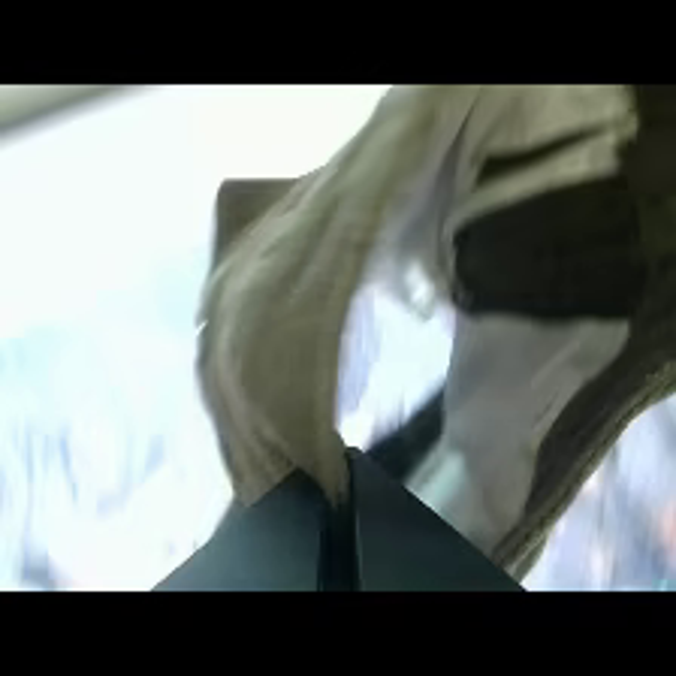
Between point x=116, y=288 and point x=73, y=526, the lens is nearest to point x=73, y=526.
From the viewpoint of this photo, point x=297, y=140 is 578 mm away.
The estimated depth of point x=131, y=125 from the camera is 598 mm.
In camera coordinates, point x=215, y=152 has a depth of 580 mm.
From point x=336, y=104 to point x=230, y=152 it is 96 mm.
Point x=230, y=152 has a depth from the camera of 578 mm.
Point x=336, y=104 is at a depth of 591 mm.
